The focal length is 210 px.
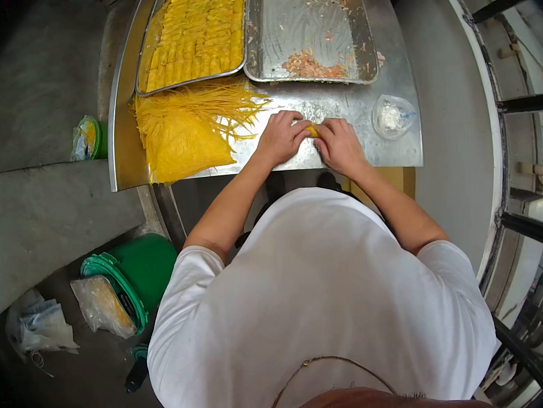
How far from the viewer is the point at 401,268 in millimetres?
204

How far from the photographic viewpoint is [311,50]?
1.487ft

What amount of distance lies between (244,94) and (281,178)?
35.30 inches

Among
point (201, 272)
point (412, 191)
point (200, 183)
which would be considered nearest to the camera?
point (201, 272)

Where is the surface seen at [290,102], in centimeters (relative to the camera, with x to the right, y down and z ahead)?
(4.6, -26.4, 50.0)

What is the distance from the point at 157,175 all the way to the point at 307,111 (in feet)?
1.518

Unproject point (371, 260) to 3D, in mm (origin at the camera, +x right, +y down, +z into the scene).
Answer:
(122, 69, 229)

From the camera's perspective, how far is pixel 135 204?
1.105 metres

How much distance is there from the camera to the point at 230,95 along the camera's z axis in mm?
492

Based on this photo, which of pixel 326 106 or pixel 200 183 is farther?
pixel 200 183

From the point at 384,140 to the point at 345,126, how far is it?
0.158 m

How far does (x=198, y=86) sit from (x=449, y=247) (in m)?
0.690

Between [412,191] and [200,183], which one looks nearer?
[412,191]

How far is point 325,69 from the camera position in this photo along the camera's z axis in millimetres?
458

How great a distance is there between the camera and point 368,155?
1.700 ft

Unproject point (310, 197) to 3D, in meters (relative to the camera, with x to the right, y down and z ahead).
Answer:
(0.073, -0.012, 0.388)

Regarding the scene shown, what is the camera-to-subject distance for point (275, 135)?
0.463 metres

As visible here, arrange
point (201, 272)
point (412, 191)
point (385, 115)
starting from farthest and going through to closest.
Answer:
point (412, 191) → point (385, 115) → point (201, 272)

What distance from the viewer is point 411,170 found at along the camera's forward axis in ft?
3.768

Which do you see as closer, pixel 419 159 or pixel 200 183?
pixel 419 159

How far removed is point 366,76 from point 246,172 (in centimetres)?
39.9

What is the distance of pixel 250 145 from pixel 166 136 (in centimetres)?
24.3

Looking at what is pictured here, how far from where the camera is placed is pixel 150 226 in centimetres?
119.4
